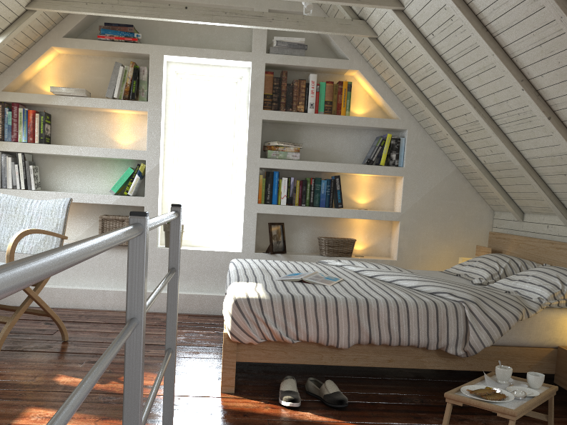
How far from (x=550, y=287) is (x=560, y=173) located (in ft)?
2.24

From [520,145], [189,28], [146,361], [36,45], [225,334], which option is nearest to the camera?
[225,334]

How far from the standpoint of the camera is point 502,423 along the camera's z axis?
2.50 metres

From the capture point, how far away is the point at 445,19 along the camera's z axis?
3.11 meters

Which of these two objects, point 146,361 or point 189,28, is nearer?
point 146,361

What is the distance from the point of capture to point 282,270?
11.2 ft

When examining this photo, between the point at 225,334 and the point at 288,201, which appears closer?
the point at 225,334

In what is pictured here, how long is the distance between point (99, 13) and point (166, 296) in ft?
6.11

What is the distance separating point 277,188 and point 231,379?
207cm

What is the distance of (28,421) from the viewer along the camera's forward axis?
221 centimetres

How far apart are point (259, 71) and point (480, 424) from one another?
2.86 m

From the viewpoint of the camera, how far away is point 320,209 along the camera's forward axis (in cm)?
452

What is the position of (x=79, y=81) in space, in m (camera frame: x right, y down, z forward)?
(-1.45, -0.92, 4.56)

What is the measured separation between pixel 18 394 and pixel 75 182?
233cm

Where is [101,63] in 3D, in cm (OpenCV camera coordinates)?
(-129, -105, 457)

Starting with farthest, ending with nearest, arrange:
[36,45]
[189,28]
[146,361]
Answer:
1. [189,28]
2. [36,45]
3. [146,361]

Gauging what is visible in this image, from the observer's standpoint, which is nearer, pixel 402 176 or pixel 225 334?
pixel 225 334

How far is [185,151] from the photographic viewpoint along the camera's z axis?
4.79 meters

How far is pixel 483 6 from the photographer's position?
2.75 metres

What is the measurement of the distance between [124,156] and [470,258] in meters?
2.48

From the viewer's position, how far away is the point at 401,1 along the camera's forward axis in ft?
11.1

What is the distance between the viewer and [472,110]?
3517mm

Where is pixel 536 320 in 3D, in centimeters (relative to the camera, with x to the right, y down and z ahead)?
(113, 48, 279)
